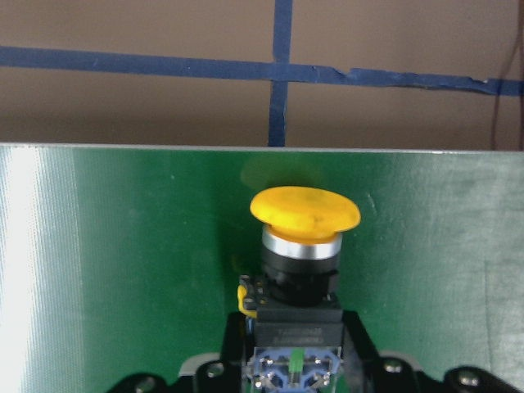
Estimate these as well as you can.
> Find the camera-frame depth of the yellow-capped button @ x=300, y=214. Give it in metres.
About 0.137 metres from the camera.
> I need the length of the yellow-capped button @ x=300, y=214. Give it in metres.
It comes to about 0.042 metres.
